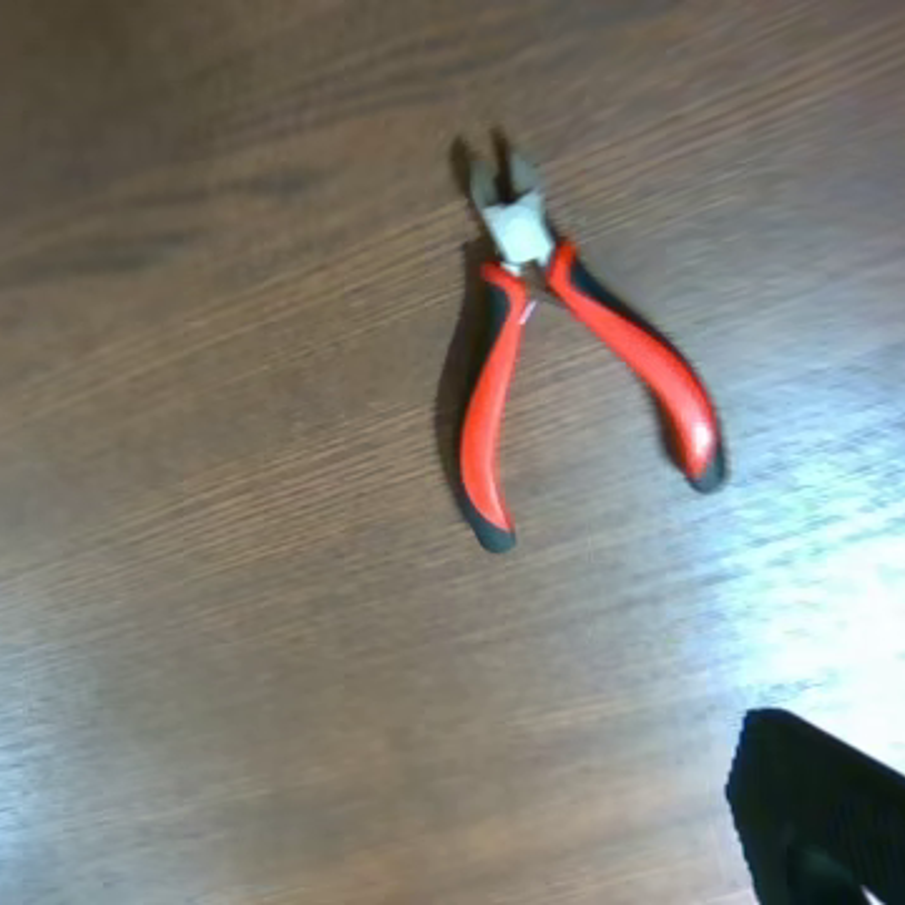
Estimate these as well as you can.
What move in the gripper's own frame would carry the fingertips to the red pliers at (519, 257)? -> 4.6cm right, 2.9cm up and 14.2cm forward
